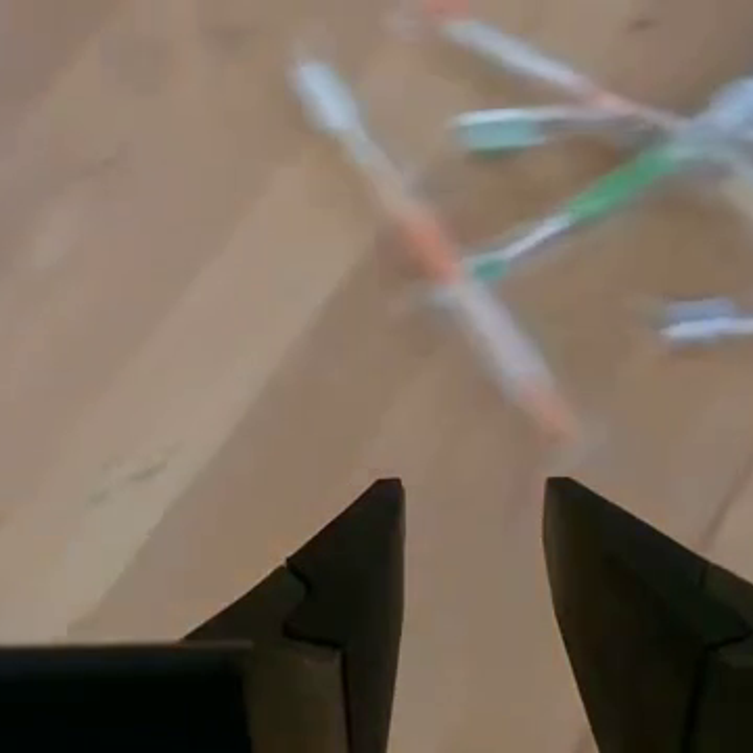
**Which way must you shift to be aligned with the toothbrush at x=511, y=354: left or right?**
right

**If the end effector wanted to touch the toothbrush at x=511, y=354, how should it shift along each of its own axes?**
32 mm to the right, 30 mm down, 173 mm forward

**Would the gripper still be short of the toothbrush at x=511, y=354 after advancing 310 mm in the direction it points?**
no

